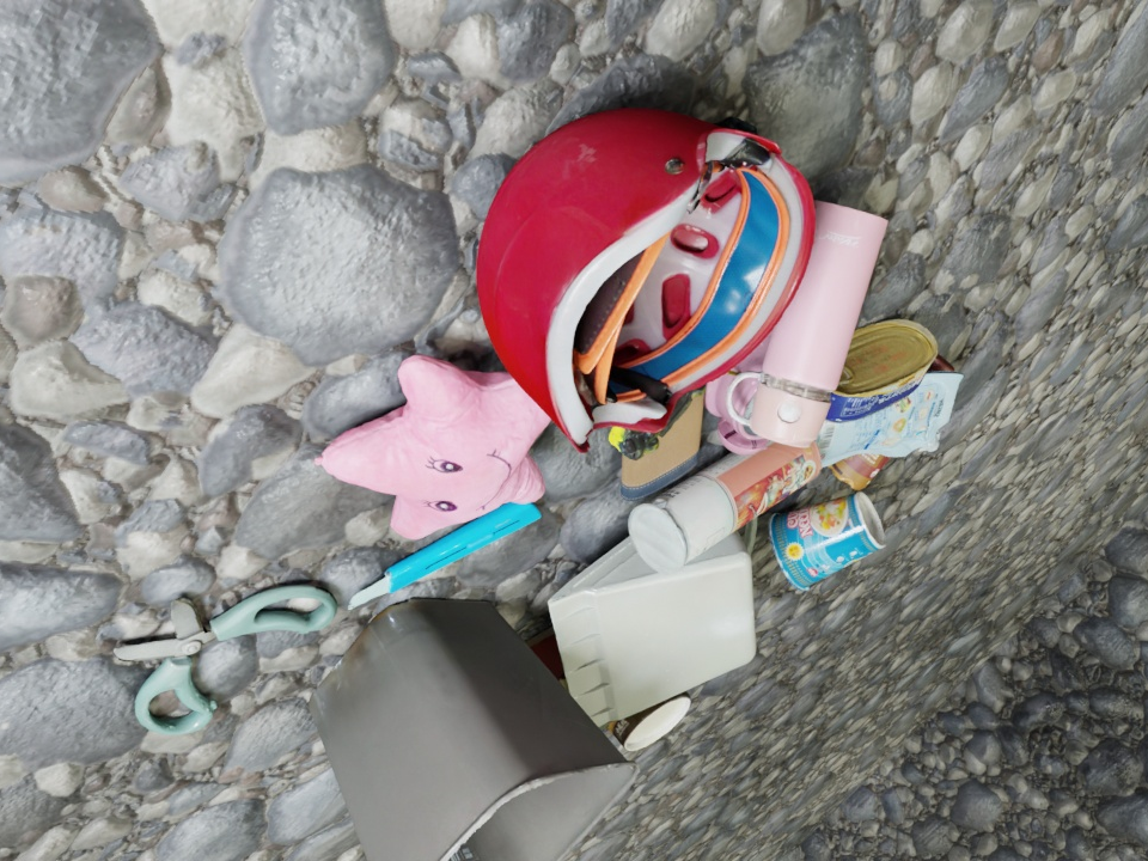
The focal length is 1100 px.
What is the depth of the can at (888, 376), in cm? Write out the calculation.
Edges: (827, 420), (934, 337)
True size across the view ≈ 13.7 cm
Size in the image = sqrt((934 - 827)^2 + (420 - 337)^2) = 135 px
Distance = focal length * true size / size in the image = 1100 * 13.7 / 135 = 111.6 cm
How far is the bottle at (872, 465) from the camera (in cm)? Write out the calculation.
Edges: (952, 367), (842, 483)
True size across the view ≈ 18.1 cm
Size in the image = sqrt((952 - 842)^2 + (483 - 367)^2) = 160 px
Distance = focal length * true size / size in the image = 1100 * 18.1 / 160 = 124.4 cm
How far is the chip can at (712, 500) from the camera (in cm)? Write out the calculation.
Edges: (636, 549), (817, 448)
True size across the view ≈ 20.2 cm
Size in the image = sqrt((817 - 636)^2 + (549 - 448)^2) = 207 px
Distance = focal length * true size / size in the image = 1100 * 20.2 / 207 = 107.3 cm
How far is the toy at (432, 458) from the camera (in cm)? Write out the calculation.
Edges: (519, 386), (391, 529)
True size across the view ≈ 13.7 cm
Size in the image = sqrt((519 - 391)^2 + (529 - 386)^2) = 192 px
Distance = focal length * true size / size in the image = 1100 * 13.7 / 192 = 78.5 cm
